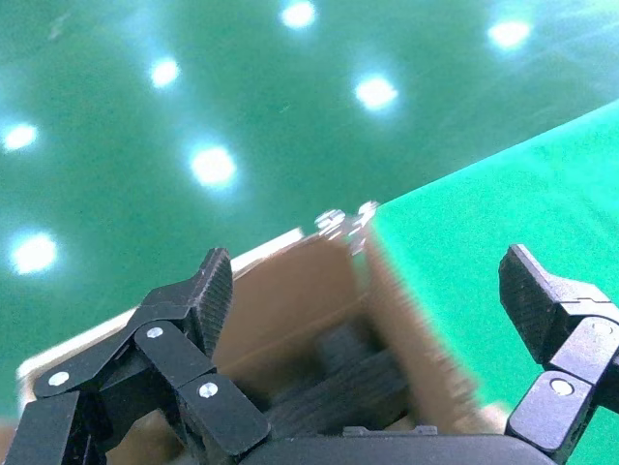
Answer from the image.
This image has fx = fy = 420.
[INFO] camera proximity the spot at <256, 60> vs the spot at <560, 214>: the spot at <560, 214>
[INFO] farther from lens, the spot at <545, 110> or the spot at <25, 127>: the spot at <25, 127>
[INFO] true distance the spot at <209, 139> to the spot at <560, 214>: 47.7 cm
[INFO] estimated 3D distance, the spot at <265, 104> to the spot at <256, 60>: 9.4 cm
[INFO] Euclidean distance the spot at <25, 127> to the spot at <545, 110>: 76.8 cm
[INFO] the spot at <209, 139> depth (from camera): 61.4 cm
[INFO] sensor-to-spot at <539, 36> distance: 62.2 cm
[INFO] sensor-to-spot at <265, 104> distance: 62.9 cm
